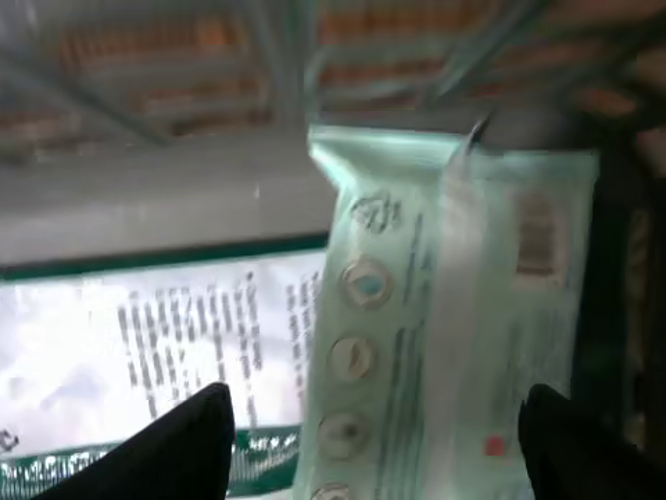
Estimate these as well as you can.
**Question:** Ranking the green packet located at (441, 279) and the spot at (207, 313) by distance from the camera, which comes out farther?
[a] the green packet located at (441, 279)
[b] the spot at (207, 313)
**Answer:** b

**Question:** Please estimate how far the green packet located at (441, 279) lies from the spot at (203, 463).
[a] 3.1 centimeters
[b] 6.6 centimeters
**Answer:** b

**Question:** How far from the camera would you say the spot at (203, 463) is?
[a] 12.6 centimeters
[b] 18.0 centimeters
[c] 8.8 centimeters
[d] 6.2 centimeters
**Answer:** c

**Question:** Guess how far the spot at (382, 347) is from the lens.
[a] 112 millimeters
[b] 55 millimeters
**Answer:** a

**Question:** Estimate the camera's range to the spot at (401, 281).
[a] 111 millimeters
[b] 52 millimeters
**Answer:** a

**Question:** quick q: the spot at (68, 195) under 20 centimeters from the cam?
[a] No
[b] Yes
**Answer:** b

